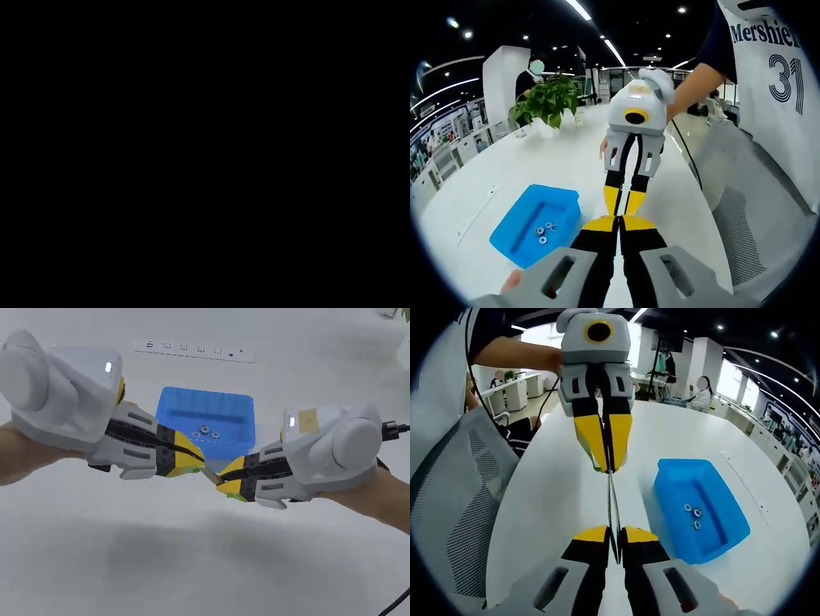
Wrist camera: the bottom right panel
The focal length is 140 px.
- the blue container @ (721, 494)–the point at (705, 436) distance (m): 0.349
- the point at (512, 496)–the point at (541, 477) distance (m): 0.068
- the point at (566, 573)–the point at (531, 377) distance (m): 4.124
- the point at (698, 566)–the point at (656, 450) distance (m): 0.268
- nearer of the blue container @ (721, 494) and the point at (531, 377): blue container @ (721, 494)
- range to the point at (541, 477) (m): 0.230
